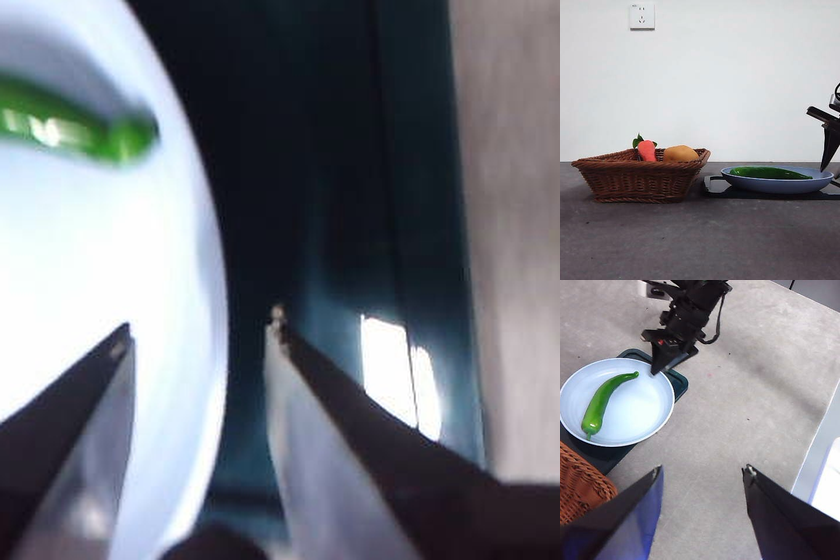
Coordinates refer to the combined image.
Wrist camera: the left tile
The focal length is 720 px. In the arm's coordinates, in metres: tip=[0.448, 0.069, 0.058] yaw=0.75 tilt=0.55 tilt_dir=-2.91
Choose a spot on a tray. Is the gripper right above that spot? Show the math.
Tray: at (382, 142)
Spot straight below the gripper: (239, 354)
Error right in the picture ≈ 0.020 m
Error up in the picture ≈ 0.039 m
Picture right, in the arm's axes = (cos(yaw), sin(yaw)) = (cos(0.75), sin(0.75)) = (0.732, 0.682)
Picture up, in the arm's axes = (-sin(yaw), cos(yaw)) = (-0.682, 0.732)
Move = error right · picture right + error up · picture up = 0.020 · (0.732, 0.682) + 0.039 · (-0.682, 0.732) = (-0.012, 0.042) m
New position = tip + move = (0.448, 0.069) + (-0.012, 0.042) = (0.436, 0.111) m
Length of the move = √((-0.012)² + 0.042²) = 0.044 m
Lined up (within 0.02 m)? 0.044 ≥ 0.02, so no
